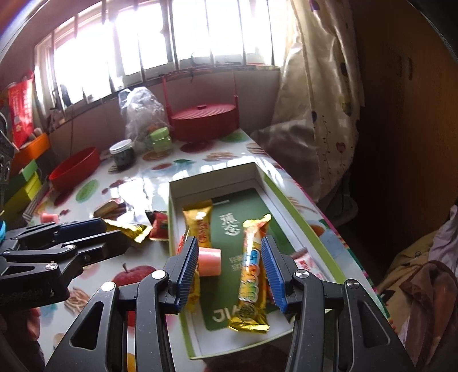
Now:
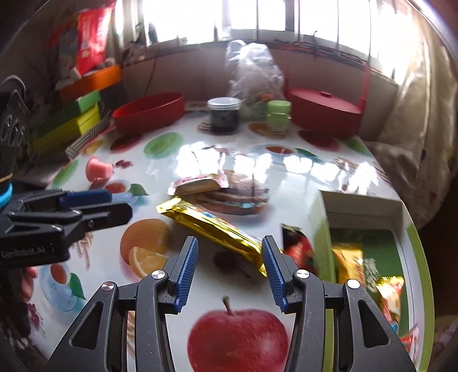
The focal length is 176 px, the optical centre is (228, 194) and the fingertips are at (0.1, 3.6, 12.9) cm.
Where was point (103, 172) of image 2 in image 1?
[52, 219]
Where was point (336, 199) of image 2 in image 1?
[187, 183]
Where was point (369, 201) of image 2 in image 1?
[221, 173]
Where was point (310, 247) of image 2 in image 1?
[164, 217]
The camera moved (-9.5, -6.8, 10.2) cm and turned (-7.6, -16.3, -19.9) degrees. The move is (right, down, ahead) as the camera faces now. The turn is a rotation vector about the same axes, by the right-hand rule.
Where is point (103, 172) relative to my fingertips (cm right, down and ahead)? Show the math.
In image 1: (52, 219)
Lens distortion: too large to triangulate
Depth ≈ 24.4 cm
Right of the camera ≈ -21.3 cm
Down from the camera ≈ -3.9 cm
Offset = (right, down, depth) − fingertips = (-21.3, -3.9, 24.4) − (0.1, 3.6, 12.9) = (-21.4, -7.5, 11.5) cm
Between the fingers? no
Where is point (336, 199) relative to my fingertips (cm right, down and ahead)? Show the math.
In image 1: (187, 183)
Lens distortion: too large to triangulate
Depth ≈ 17.5 cm
Right of the camera ≈ 12.4 cm
Down from the camera ≈ 0.6 cm
Offset = (right, down, depth) − fingertips = (12.4, 0.6, 17.5) − (0.1, 3.6, 12.9) = (12.3, -3.0, 4.6) cm
Between the fingers? no
